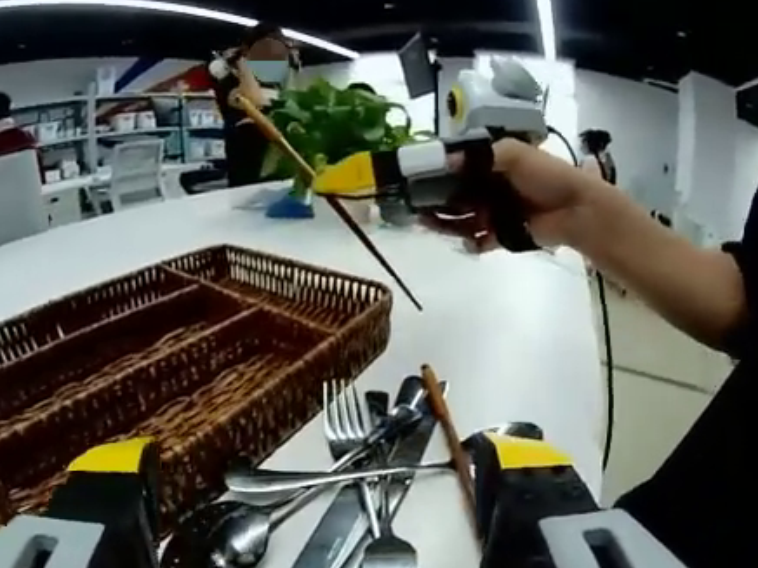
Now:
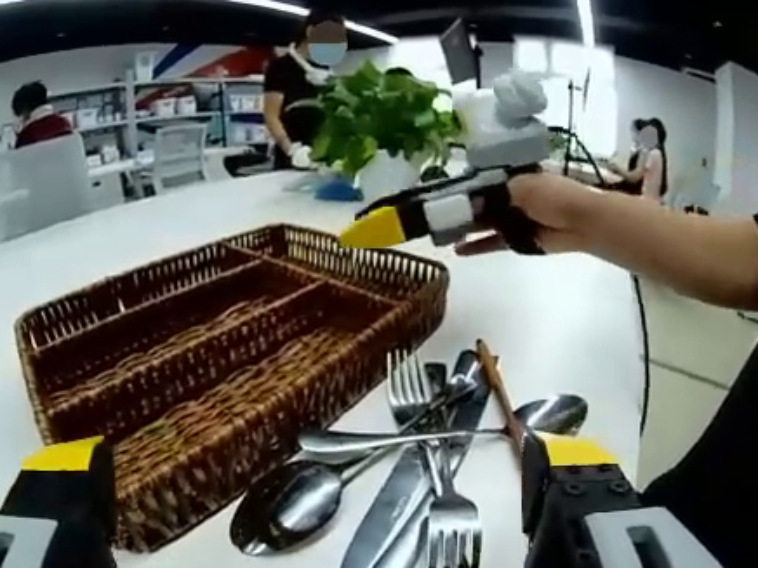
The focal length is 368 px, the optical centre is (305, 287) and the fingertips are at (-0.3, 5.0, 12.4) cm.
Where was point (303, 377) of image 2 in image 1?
[230, 412]
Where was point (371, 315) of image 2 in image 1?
[307, 343]
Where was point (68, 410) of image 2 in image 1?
out of view
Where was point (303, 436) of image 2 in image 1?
[230, 476]
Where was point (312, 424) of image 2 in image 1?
[241, 462]
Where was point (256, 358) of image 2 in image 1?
[188, 389]
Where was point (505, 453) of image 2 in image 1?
[451, 488]
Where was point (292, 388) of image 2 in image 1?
[217, 424]
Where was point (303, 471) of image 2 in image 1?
[231, 512]
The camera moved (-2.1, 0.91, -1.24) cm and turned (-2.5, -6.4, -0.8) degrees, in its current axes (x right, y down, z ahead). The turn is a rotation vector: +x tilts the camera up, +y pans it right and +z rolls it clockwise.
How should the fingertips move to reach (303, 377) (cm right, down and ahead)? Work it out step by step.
Match in image 1: (230, 412)
Lens distortion: too large to triangulate
Estimated depth ≈ 20.0 cm
Right of the camera = (x − centre x) × depth ÷ focal length = (303 − 305) × 20.0 ÷ 368 = -0.1 cm
Down from the camera = (y − centre y) × depth ÷ focal length = (377 − 287) × 20.0 ÷ 368 = 4.9 cm
From the fingertips = (right, down, depth) − fingertips = (-0.1, 4.9, 20.0) − (-0.3, 5.0, 12.4) = (0.2, -0.1, 7.6) cm
Between the fingers? no
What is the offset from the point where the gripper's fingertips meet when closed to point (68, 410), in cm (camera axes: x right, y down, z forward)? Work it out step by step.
Match in image 1: out of view, so can't triangulate
Estimated depth ≈ 17.9 cm
Right of the camera ≈ -14.3 cm
Down from the camera ≈ 7.5 cm
From the fingertips = (right, down, depth) − fingertips = (-14.3, 7.5, 17.9) − (-0.3, 5.0, 12.4) = (-14.0, 2.5, 5.5) cm
Between the fingers? no
